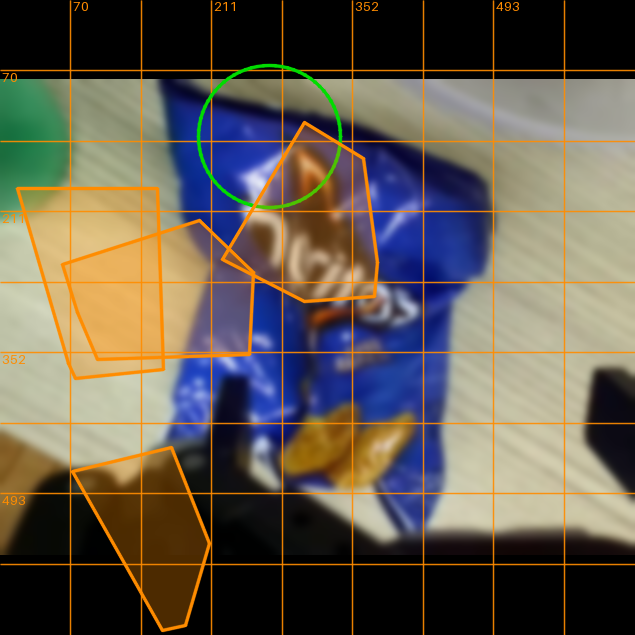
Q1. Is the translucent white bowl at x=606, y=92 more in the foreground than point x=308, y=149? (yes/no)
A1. no

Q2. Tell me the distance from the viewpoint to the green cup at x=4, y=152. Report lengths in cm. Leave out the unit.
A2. 16.0

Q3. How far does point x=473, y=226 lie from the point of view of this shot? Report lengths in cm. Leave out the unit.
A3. 20.1

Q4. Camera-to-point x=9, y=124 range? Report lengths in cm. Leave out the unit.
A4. 16.2

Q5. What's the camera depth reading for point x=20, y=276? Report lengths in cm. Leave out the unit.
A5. 23.6

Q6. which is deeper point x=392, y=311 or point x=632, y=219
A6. point x=632, y=219

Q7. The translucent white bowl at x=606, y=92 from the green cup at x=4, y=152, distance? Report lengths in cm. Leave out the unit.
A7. 19.2

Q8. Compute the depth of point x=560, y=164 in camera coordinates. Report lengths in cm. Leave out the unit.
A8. 23.7

